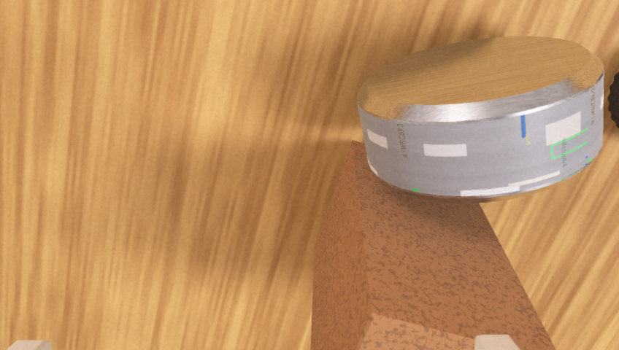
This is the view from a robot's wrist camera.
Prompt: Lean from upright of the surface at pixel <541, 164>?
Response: about 75 degrees

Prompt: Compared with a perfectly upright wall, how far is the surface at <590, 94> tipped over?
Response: about 46 degrees

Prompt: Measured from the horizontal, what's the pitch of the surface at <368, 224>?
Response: about 90 degrees

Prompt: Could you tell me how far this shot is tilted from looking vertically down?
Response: about 25 degrees

